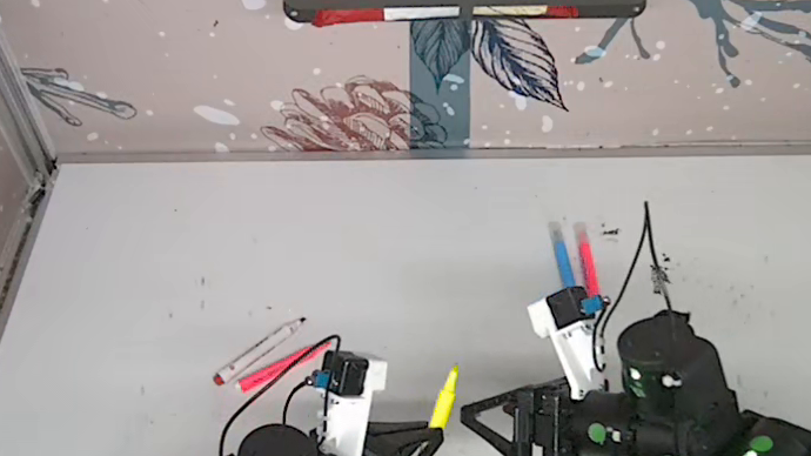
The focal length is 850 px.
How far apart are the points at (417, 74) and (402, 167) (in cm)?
15.0
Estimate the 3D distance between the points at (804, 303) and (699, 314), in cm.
13.0
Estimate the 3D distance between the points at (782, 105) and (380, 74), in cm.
57.9
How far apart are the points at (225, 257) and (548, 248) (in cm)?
41.8
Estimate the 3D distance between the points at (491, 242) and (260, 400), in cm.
60.8
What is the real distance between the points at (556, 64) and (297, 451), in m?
0.742
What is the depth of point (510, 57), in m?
1.175
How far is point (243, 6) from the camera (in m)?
1.099
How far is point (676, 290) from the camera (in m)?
1.090
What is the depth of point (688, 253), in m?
1.115
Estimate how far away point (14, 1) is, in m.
1.073
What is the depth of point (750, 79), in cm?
119.4
